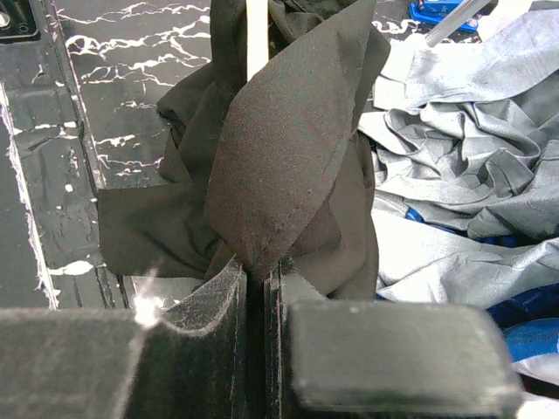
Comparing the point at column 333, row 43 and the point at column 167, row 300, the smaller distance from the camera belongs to the point at column 333, row 43.
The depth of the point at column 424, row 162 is 18.6in.
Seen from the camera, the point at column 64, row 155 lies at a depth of 15.0in.
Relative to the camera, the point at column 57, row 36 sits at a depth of 16.2in.
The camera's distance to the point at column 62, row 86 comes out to 15.7in.
